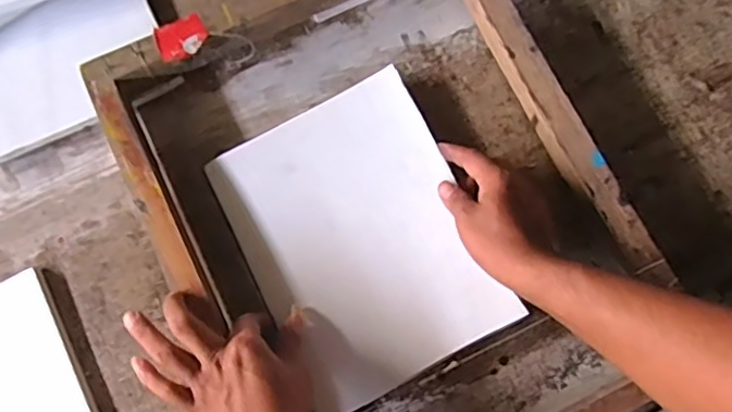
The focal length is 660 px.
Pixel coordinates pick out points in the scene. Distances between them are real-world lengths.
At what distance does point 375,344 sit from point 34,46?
446mm

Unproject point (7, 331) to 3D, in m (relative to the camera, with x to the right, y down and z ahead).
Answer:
(-0.325, 0.113, 0.610)

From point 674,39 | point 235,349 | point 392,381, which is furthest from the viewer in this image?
point 674,39

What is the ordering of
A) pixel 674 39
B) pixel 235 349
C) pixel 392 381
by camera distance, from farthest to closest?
1. pixel 674 39
2. pixel 392 381
3. pixel 235 349

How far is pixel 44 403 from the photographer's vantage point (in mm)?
596

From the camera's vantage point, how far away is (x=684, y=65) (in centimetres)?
65.7

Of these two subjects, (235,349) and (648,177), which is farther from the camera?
(648,177)

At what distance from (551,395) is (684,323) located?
19.1cm

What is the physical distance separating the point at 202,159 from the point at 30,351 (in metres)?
0.232

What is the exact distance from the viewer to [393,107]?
0.636m

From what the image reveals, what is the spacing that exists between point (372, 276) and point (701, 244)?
0.312 metres

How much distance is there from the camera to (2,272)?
0.640 metres

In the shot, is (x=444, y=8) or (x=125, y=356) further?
(x=444, y=8)

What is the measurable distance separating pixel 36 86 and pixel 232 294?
0.924 feet

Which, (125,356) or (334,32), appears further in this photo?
(334,32)

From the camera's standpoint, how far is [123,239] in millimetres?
643

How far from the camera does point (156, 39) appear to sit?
63.6 centimetres

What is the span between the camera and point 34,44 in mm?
670

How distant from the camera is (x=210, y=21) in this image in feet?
2.082

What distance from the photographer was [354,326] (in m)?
0.611

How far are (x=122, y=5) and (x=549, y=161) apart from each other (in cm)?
45.5

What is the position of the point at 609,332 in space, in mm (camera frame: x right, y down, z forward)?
(177, 92, 478)

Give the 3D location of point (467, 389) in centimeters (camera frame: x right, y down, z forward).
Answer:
(9.2, 16.7, 59.9)
